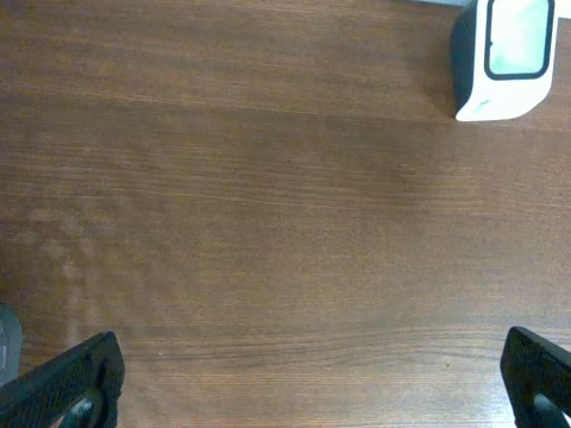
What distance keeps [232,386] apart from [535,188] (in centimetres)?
41.0

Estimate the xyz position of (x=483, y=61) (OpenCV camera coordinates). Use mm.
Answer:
(199, -154, 371)

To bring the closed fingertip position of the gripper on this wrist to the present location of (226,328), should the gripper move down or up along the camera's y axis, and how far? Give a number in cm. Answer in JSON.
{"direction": "down", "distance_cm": 8.5}

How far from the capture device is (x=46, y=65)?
16.62 inches

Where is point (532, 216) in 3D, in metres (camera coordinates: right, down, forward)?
(0.291, 0.004, 0.431)

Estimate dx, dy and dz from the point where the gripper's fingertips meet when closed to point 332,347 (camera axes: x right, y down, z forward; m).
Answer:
(0.044, 0.109, 0.314)

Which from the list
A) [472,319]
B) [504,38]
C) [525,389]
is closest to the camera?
[525,389]

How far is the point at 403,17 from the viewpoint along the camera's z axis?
17.48 inches

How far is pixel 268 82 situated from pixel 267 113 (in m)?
0.035

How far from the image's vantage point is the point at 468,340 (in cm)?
41.6

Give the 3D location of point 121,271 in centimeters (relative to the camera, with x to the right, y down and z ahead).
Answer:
(-16.6, 5.9, 40.7)

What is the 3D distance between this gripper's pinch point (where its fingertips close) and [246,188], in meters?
0.334

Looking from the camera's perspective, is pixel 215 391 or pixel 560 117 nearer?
pixel 215 391

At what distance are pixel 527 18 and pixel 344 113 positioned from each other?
0.204 metres

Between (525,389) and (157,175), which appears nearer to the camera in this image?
(525,389)

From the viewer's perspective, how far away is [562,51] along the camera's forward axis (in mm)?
450

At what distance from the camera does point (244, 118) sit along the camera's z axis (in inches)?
16.77

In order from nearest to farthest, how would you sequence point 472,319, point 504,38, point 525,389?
point 525,389, point 504,38, point 472,319

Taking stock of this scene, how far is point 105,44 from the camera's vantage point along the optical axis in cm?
42.6

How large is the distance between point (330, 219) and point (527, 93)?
0.244 meters

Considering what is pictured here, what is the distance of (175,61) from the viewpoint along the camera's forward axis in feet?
1.405

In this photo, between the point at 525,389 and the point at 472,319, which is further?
the point at 472,319

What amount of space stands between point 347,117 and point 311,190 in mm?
94

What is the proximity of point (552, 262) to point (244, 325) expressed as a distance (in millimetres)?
362

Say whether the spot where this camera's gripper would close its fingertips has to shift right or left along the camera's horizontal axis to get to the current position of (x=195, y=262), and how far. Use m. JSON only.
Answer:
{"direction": "left", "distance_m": 0.099}

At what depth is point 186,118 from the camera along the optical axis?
16.67 inches

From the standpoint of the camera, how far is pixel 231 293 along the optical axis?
410 mm
